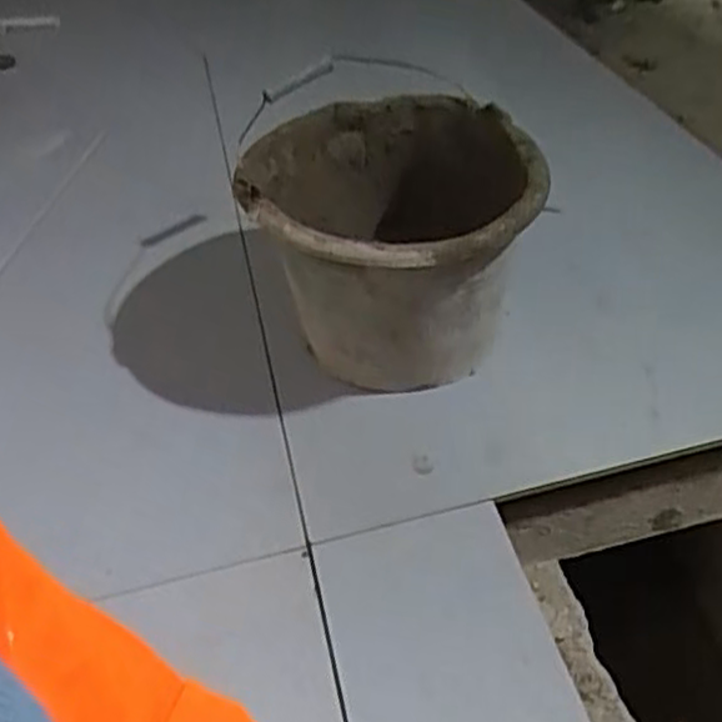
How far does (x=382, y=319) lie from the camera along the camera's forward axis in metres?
0.741

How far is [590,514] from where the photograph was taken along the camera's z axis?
2.527ft

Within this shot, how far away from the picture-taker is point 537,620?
2.015 ft

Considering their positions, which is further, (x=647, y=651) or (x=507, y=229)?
(x=647, y=651)

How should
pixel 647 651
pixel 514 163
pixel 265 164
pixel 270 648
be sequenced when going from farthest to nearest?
1. pixel 647 651
2. pixel 265 164
3. pixel 514 163
4. pixel 270 648

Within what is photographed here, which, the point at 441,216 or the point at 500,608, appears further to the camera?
the point at 441,216

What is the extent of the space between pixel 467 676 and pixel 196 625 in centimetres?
20.3

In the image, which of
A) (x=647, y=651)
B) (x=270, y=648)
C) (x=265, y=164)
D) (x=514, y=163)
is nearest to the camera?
(x=270, y=648)

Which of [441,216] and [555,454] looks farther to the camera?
[555,454]

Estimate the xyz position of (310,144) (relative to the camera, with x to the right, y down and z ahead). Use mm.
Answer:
(-53, -227, 911)

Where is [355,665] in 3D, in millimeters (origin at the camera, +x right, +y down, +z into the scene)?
(-4, 221, 629)

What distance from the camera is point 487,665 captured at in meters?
0.598

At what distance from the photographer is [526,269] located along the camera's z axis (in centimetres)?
92.1

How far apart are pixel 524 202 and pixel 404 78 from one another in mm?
364

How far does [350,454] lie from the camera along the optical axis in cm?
76.6

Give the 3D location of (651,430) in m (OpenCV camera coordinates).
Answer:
(0.345, 0.082, 1.021)

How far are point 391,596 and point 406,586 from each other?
0.014 meters

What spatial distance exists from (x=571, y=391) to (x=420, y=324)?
0.352 meters

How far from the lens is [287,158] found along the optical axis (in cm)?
92.2

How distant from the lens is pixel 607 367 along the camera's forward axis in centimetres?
99.2

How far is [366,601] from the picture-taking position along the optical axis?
666mm

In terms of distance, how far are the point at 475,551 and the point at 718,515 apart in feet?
0.931

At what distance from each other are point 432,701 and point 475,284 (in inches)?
12.68
